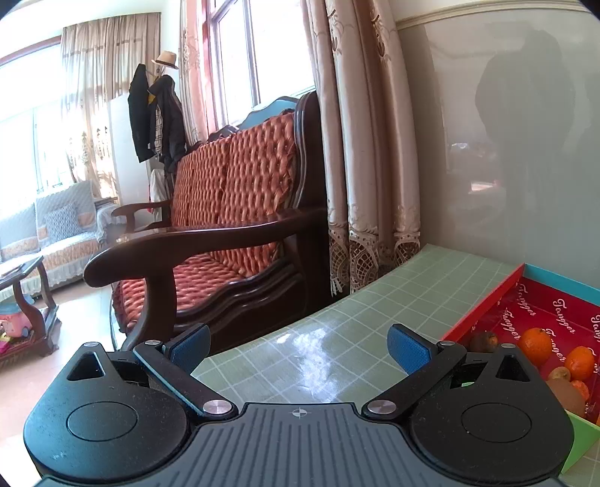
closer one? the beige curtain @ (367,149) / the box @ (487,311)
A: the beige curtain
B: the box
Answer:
B
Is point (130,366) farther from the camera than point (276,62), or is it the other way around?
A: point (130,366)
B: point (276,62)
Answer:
B
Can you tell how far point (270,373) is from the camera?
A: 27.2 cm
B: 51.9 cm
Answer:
A
